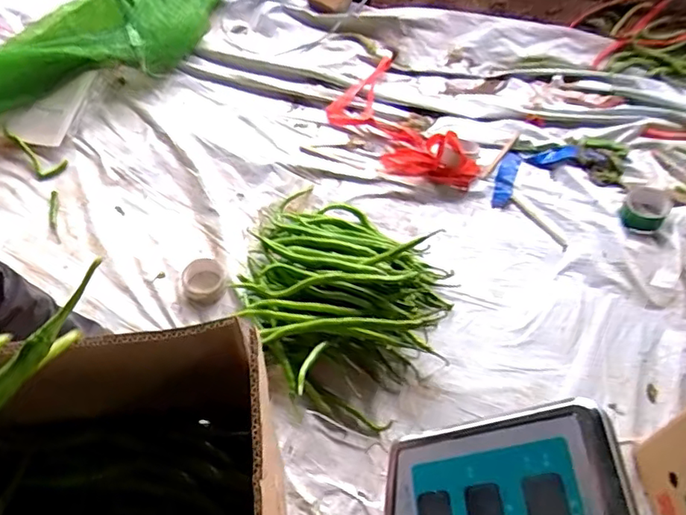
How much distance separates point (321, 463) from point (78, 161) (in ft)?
3.139

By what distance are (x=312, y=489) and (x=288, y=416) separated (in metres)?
0.132

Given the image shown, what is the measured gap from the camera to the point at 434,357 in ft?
3.501

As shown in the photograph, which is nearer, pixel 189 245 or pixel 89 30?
pixel 189 245

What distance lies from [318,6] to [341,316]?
0.997 metres

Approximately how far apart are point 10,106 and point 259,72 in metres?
0.656

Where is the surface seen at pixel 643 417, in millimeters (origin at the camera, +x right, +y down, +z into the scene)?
(528, 283, 1031)

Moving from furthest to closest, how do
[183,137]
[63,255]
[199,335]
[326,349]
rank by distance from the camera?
[183,137]
[63,255]
[326,349]
[199,335]

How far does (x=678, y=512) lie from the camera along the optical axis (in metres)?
0.870

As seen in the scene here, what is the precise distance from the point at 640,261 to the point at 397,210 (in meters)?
0.506

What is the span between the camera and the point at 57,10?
1.480 meters

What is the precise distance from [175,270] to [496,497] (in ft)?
3.138

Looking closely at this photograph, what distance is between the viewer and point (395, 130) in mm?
1408

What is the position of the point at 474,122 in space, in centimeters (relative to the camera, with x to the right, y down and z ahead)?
(32.5, -33.5, 141.9)

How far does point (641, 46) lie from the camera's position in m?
1.481

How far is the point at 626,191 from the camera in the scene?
1299 millimetres

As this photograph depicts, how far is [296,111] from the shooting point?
1451 millimetres

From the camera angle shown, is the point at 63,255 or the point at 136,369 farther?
the point at 63,255

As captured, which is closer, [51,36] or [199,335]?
[199,335]

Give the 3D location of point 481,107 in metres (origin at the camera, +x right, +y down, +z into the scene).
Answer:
(0.349, -0.380, 1.453)

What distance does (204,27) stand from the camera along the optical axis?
1.560 metres

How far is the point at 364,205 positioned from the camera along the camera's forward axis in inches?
50.66

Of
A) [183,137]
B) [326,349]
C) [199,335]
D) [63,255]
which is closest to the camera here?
[199,335]
